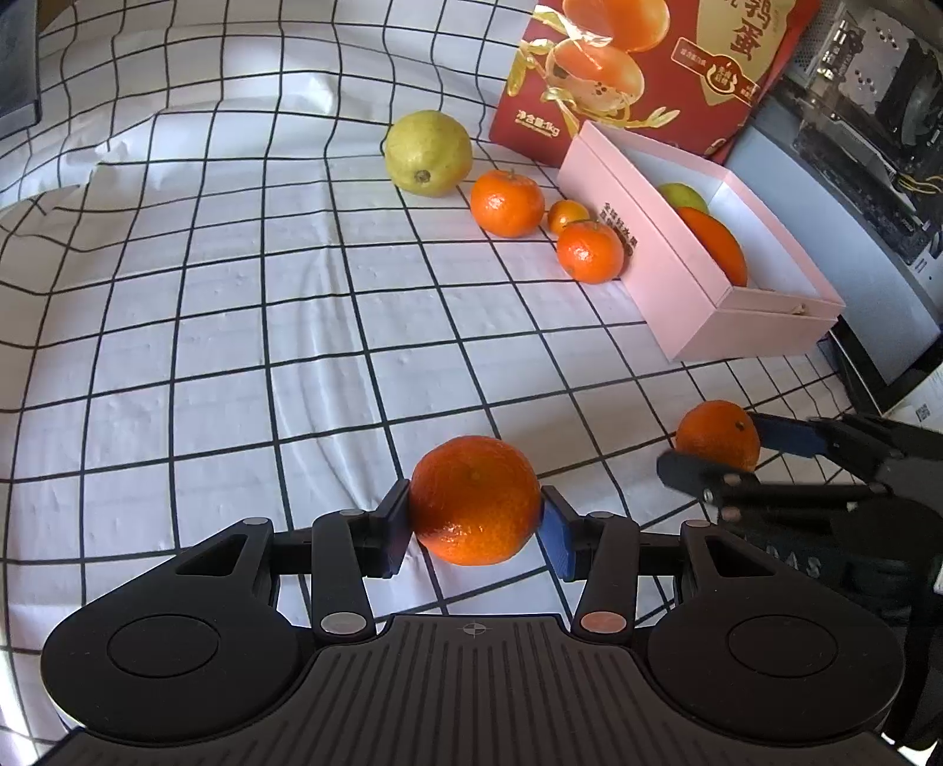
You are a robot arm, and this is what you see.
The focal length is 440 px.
> Suppose someone insists the yellow-green fruit at 427,150 is not farther from the camera than the mandarin at 472,490. Are they right or wrong?
(a) right
(b) wrong
b
> First claim: the mandarin at 472,490 is nearer the camera than the yellow-green fruit at 427,150. Second claim: the yellow-green fruit at 427,150 is nearer the camera than the mandarin at 472,490. Which is true, the second claim or the first claim?
(a) the first claim
(b) the second claim
a
